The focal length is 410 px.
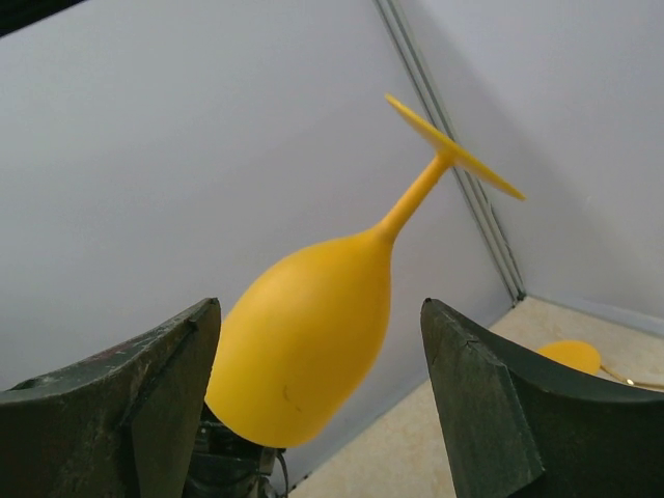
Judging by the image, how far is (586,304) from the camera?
824 millimetres

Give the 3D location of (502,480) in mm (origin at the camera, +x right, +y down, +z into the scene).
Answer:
(35, 47, 83)

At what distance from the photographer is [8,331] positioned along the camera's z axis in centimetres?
66.3

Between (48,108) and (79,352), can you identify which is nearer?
(48,108)

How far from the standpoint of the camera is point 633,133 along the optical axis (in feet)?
1.83

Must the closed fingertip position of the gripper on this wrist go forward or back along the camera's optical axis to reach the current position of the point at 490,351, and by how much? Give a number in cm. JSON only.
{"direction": "back", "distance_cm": 5.3}

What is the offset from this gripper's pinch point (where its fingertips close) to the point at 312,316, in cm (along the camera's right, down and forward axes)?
(-0.5, 0.9, 3.3)

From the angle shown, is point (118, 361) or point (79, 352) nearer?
point (118, 361)

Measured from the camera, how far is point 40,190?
0.65 meters

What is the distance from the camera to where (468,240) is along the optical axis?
0.94 metres

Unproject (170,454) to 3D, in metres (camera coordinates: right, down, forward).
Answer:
(-0.041, 0.051, 0.101)

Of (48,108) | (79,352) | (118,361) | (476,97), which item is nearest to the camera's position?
(118,361)

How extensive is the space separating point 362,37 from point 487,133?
0.31 m

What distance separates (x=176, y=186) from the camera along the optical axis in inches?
28.28

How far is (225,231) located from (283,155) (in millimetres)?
182

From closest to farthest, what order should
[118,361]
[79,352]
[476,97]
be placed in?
[118,361] → [79,352] → [476,97]

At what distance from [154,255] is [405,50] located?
0.62 metres

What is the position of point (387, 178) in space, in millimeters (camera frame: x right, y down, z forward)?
(117, -154, 853)

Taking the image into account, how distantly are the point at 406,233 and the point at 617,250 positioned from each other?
0.39 metres

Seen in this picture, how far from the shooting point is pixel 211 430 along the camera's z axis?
265 millimetres

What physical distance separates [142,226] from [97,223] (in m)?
0.07

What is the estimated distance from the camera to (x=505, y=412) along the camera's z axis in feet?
0.27

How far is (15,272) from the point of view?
0.65m

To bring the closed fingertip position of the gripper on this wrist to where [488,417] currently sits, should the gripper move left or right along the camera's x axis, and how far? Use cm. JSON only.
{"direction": "right", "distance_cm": 3.9}

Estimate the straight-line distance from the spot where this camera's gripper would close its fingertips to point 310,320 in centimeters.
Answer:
3.5

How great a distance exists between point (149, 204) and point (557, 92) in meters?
0.69

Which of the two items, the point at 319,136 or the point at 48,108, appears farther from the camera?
the point at 319,136
